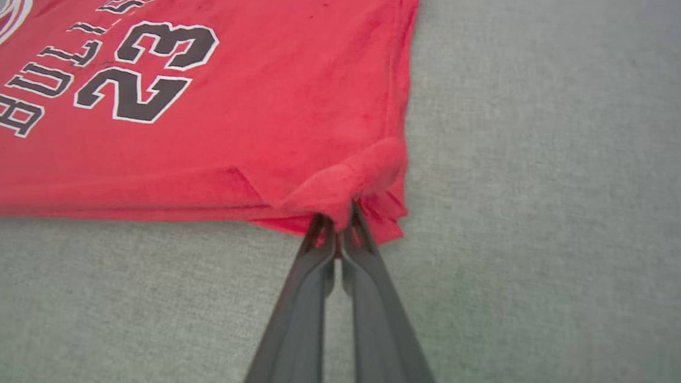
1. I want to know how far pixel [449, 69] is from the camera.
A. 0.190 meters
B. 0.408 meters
A
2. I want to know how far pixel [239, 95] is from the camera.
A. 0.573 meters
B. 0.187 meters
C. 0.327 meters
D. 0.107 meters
B
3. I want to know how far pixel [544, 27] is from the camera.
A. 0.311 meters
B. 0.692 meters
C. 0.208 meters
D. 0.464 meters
C
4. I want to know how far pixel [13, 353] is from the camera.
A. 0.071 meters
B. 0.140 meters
B
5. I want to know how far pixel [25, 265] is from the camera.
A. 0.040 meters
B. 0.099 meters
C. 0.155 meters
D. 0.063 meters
C
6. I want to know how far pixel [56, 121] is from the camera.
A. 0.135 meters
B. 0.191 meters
B
